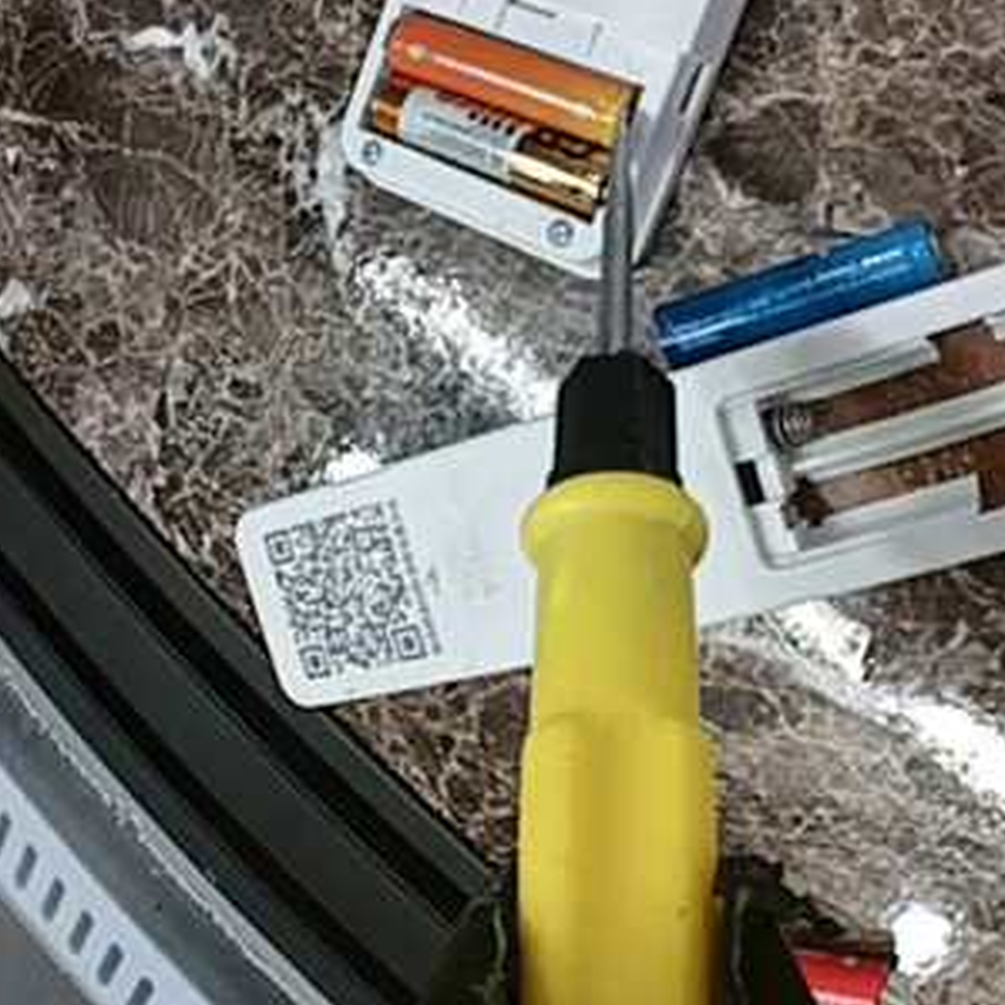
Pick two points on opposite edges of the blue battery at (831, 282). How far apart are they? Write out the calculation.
Physical size ≈ 4.2 cm
Edges: (659, 340), (936, 248)
Size in the image = √((936 - 659)² + (340 - 248)²) = 292 px
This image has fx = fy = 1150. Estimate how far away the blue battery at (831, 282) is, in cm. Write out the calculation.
Distance from the camera = focal length × physical size / size in the image = 1150 × 4.2 / 292 = 16.5 cm
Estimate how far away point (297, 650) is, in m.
0.18
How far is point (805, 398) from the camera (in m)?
0.15
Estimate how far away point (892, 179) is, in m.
0.16
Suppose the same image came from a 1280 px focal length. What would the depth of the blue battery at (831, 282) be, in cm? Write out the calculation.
Distance from the camera = focal length × physical size / size in the image = 1280 × 4.2 / 292 = 18.4 cm
